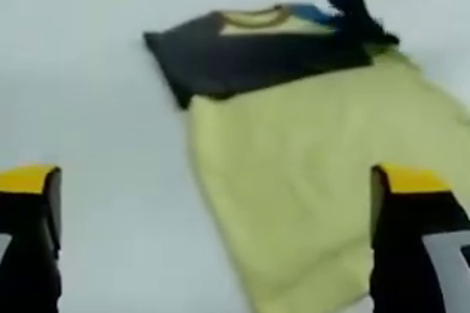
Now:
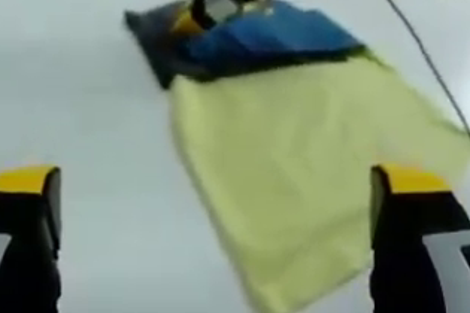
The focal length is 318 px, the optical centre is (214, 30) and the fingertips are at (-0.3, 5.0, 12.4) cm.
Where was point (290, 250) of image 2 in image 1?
[299, 268]
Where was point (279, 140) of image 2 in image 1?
[295, 153]
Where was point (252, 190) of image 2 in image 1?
[264, 207]
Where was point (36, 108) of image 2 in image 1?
[54, 130]
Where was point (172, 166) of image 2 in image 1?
[185, 187]
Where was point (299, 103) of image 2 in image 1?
[317, 113]
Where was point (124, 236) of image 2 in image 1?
[131, 253]
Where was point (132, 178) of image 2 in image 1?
[143, 198]
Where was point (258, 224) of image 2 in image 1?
[268, 242]
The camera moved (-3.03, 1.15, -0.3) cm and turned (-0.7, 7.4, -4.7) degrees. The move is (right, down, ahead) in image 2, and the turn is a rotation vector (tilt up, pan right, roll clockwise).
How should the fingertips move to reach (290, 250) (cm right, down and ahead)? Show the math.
In image 1: (299, 268)
Lens distortion: significant, but it mostly cancels in the depth
With the camera's turn undone = (299, 268) rotated by (0.7, -7.4, 4.7) degrees = (237, 261)
Disparity in x = 237 - 290 = -53 px
Pixels from centre = 237 - 214 = 23 px
Depth = (focal length * move right - pixels from centre * move ahead) / disparity = (318 * (-3.03) - 23 * (-0.3)) / (-53) = (-963.54 - (-6.9)) / (-53) = -956.64 / (-53) = 18.0 cm
Right of the camera ~ 5.4 cm
Down from the camera ~ 15.5 cm
From the fingertips = (right, down, depth) - fingertips = (5.4, 15.5, 18.0) - (-0.3, 5.0, 12.4) = (5.7, 10.5, 5.6) cm
Is that point where the fingertips would close? no
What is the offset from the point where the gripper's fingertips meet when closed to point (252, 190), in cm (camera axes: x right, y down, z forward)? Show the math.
In image 1: (264, 207)
Lens distortion: significant, but it mostly cancels in the depth
With the camera's turn undone = (264, 207) rotated by (0.7, -7.4, 4.7) degrees = (208, 202)
Disparity in x = 208 - 252 = -44 px
Pixels from centre = 208 - 214 = -6 px
Depth = (focal length * move right - pixels from centre * move ahead) / disparity = (318 * (-3.03) - (-6) * (-0.3)) / (-44) = (-963.54 - 1.8) / (-44) = -965.34 / (-44) = 21.9 cm
Right of the camera ~ 2.9 cm
Down from the camera ~ 12.1 cm
From the fingertips = (right, down, depth) - fingertips = (2.9, 12.1, 21.9) - (-0.3, 5.0, 12.4) = (3.2, 7.1, 9.5) cm
Is that point where the fingertips would close? no
